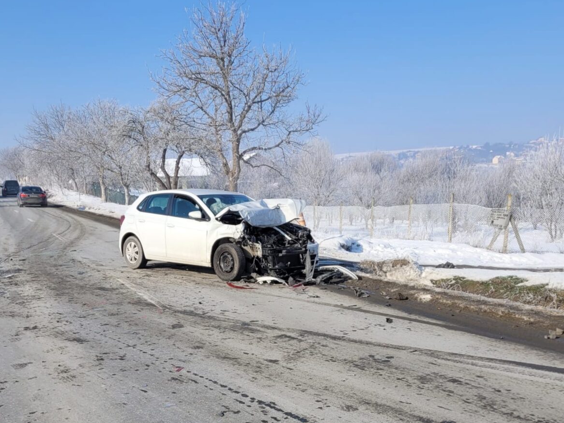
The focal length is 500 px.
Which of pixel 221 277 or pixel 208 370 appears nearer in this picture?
pixel 208 370

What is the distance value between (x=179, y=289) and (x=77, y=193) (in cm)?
5267

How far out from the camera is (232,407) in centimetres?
397

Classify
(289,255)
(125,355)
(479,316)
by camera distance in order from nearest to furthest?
(125,355) < (479,316) < (289,255)

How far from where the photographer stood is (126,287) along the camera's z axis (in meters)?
8.83

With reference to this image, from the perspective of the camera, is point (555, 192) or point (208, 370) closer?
point (208, 370)

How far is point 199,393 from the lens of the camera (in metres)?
4.26

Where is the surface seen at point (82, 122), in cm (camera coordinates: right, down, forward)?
(-1865, -831, 4674)

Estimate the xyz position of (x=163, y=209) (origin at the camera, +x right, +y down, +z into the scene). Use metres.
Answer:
(-2.42, -0.04, 10.22)

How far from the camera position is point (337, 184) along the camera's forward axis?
4985 cm

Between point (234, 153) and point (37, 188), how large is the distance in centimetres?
2195

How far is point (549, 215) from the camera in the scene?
25165 mm

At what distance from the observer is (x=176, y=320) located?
6.65m

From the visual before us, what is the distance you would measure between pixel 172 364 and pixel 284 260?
428cm

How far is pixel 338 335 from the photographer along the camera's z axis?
5962mm

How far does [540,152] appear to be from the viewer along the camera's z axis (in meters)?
30.2

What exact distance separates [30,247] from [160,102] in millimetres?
12044

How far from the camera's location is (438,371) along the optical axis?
4.76 metres

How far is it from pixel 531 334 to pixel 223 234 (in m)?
5.28

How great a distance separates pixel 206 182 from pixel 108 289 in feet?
120

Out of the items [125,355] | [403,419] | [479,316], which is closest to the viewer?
[403,419]

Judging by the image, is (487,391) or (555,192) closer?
(487,391)

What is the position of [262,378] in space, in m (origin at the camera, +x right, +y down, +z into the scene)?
(-0.18, 1.53, 4.59)
